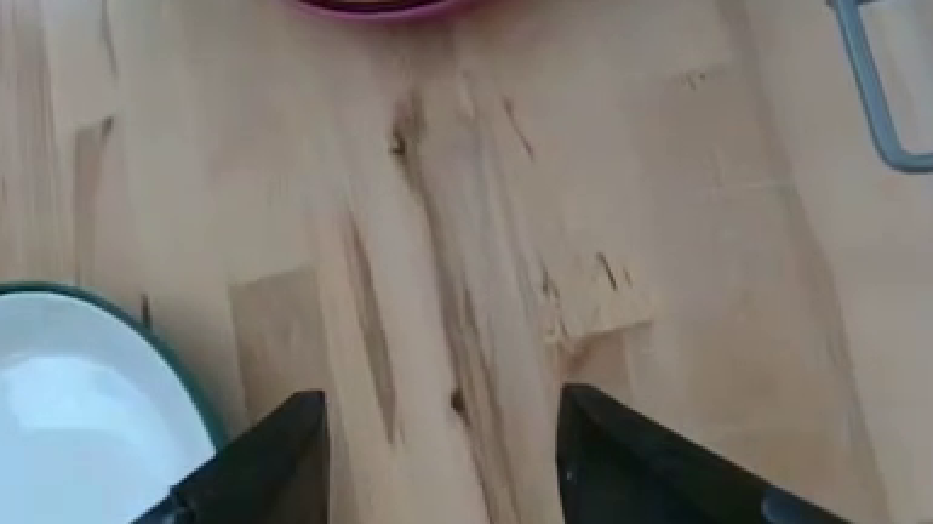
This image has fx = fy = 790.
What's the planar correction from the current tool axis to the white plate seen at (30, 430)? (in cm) 17.7 centimetres left; 13.9 centimetres down
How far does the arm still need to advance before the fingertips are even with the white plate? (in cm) 23.6 centimetres
